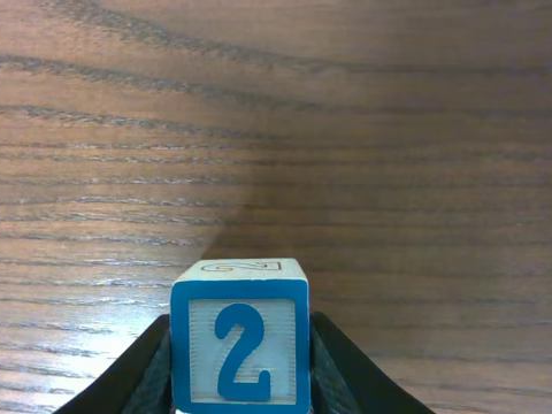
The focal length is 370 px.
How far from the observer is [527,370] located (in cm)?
11.2

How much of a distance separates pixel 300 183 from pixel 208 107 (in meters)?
0.035

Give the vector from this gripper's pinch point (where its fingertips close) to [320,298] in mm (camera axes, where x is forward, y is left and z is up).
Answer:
(15, -23, 8)

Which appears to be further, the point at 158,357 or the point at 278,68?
the point at 278,68

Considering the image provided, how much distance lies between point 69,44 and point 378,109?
0.095 metres

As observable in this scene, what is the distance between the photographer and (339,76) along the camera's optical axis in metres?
0.110

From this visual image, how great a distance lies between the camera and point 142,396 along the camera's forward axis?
6.7 centimetres

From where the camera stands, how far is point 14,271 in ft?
0.351

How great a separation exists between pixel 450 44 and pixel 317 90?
3.9 centimetres

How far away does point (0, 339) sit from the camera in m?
0.107

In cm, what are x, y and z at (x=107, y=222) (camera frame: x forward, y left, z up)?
(10.8, 5.1, -0.5)

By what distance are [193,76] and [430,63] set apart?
6.8cm

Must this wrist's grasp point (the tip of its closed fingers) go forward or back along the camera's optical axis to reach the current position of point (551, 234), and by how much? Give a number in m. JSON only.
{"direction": "forward", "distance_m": 0.017}

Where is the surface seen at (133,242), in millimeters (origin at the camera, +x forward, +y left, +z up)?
(108, 43, -10)

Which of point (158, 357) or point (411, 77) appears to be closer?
point (158, 357)

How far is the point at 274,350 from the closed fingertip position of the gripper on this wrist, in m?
0.017

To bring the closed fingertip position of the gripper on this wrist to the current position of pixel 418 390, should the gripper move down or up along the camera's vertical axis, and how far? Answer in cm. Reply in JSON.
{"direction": "down", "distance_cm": 1.8}

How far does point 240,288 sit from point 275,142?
0.047 m

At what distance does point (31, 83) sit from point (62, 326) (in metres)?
0.075

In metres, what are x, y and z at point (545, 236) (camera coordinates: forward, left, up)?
(0.112, -0.075, -0.008)

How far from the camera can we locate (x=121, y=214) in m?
0.108

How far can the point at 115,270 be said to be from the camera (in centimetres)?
10.8

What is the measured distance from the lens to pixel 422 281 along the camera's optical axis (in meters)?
0.111

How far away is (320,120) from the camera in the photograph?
11.0cm
